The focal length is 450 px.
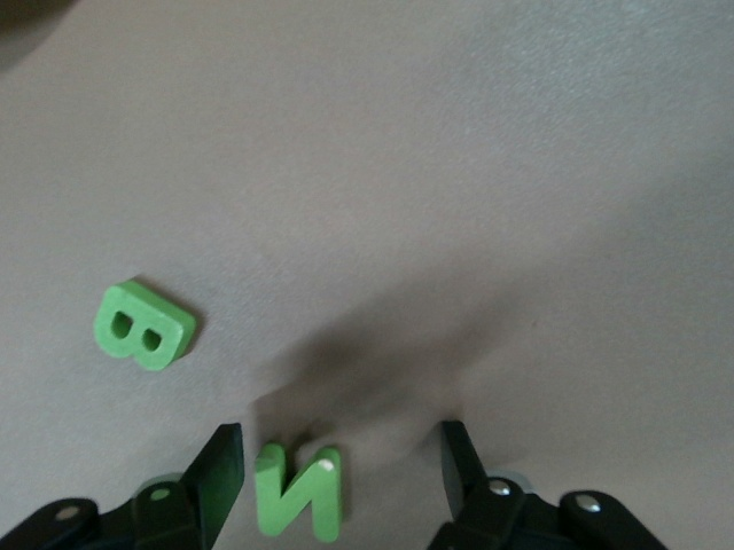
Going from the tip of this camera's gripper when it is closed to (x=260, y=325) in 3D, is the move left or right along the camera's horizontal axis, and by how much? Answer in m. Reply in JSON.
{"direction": "left", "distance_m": 0.027}

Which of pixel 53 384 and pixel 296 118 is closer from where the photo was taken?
pixel 296 118

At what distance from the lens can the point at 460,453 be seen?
128mm

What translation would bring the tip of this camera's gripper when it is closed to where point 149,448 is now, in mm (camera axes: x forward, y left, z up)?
(5, 74, -6)

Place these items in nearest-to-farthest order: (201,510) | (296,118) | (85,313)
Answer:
1. (201,510)
2. (296,118)
3. (85,313)

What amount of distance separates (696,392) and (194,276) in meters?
0.166

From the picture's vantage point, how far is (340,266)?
0.473 feet

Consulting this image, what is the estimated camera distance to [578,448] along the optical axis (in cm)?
14.3

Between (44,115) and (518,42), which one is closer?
(518,42)

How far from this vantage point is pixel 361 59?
0.132 metres

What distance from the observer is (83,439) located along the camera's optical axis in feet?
0.567

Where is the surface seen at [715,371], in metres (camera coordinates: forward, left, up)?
(0.133, -0.104, -0.029)

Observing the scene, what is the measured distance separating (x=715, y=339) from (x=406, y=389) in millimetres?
94

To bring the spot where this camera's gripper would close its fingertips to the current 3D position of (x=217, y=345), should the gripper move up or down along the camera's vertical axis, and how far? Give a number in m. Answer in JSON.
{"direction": "up", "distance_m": 0.035}

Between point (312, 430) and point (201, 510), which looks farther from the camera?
point (312, 430)

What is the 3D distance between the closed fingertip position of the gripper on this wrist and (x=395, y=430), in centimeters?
2.4

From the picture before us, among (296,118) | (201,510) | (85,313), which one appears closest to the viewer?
(201,510)

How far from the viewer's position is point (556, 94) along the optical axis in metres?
0.125

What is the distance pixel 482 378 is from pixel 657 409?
5.5 centimetres

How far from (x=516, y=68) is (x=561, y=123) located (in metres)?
0.020

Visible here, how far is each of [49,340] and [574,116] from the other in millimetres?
197

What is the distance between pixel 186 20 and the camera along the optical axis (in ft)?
0.450

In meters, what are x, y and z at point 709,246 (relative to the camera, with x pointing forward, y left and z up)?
(0.127, -0.098, 0.009)

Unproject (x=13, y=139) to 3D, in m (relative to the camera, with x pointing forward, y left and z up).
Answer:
(0.153, 0.124, 0.048)

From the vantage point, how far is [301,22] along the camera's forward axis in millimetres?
132

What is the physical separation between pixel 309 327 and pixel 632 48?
0.411 feet

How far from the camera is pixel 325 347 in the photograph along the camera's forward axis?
5.91 inches
